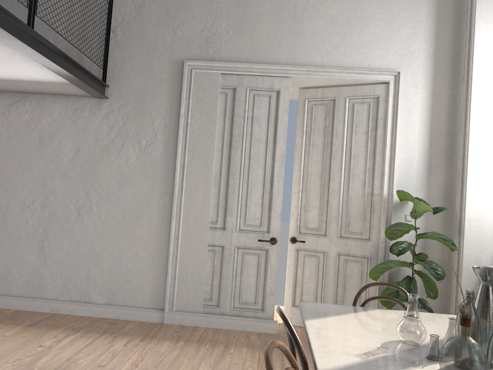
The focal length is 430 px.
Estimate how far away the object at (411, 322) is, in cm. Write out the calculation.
Edges: (408, 293), (420, 344)
Physical span ~ 23.9 cm
Apparent span = sqrt((420 - 408)**2 + (344 - 293)**2) = 52 px
Depth = focal length * physical span / apparent span = 430 * 23.9 / 52 = 197.6 cm
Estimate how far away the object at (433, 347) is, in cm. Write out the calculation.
Edges: (434, 334), (432, 360)
Physical span ~ 10.7 cm
Apparent span = sqrt((434 - 432)**2 + (360 - 334)**2) = 26 px
Depth = focal length * physical span / apparent span = 430 * 10.7 / 26 = 177.0 cm
